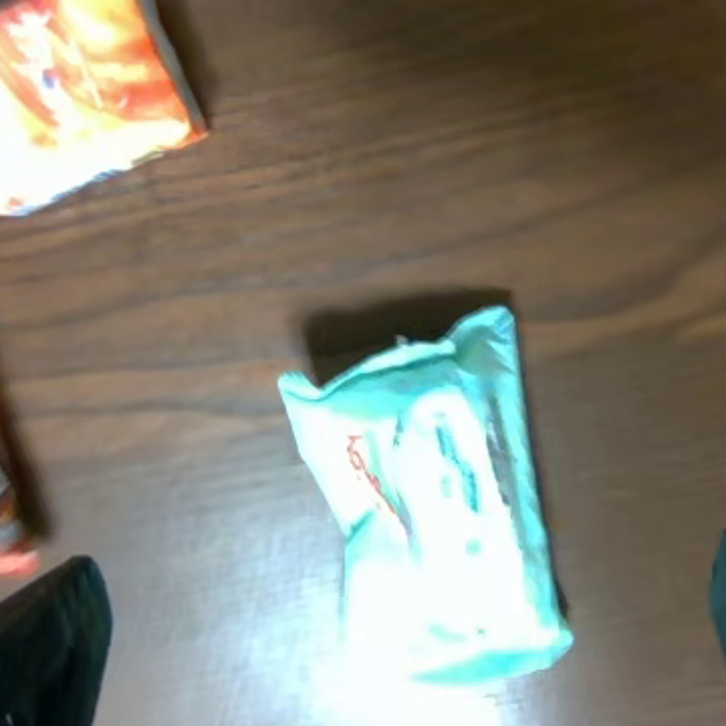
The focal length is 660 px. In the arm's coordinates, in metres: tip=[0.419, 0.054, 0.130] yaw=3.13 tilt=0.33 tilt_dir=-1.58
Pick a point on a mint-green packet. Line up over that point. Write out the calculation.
Mint-green packet: pixel (412, 426)
Going straight down, the gripper lands at: (393, 442)
Gap right in the picture ≈ 0.006 m
Gap up in the picture ≈ 0.005 m
Picture right, in the arm's axes = (cos(yaw), sin(yaw)) = (cos(3.13), sin(3.13)) = (-1.000, 0.012)
Picture up, in the arm's axes = (-sin(yaw), cos(yaw)) = (-0.012, -1.000)
Move = gap right × picture right + gap up × picture up = 0.006 × (-1.000, 0.012) + 0.005 × (-0.012, -1.000) = (-0.006, -0.005) m
Target = tip + move = (0.419, 0.054) + (-0.006, -0.005) = (0.413, 0.049) m
Distance to move = √((-0.006)² + (-0.005)²) = 0.008 m
Lined up already (within 0.02 m)? 0.008 < 0.02, so yes
